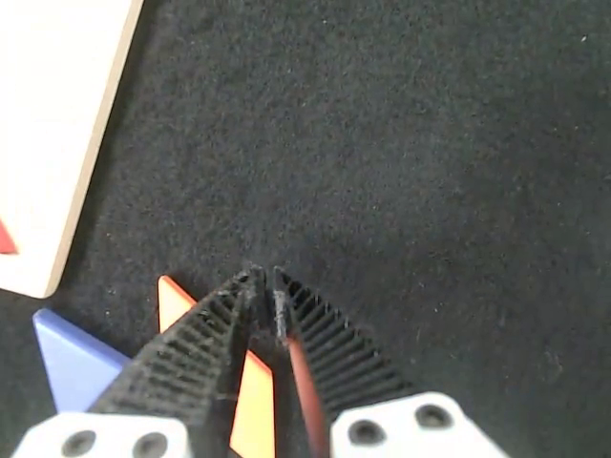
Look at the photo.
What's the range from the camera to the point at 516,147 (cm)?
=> It's roughly 15.1cm from the lens.
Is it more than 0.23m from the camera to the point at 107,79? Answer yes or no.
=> no
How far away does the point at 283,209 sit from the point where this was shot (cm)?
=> 14.6cm, roughly.
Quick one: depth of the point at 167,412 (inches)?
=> Maybe 3.1in.
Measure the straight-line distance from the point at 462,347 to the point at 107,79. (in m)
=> approx 0.148m
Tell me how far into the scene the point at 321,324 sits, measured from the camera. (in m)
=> The camera is 0.103m from the point at 321,324.
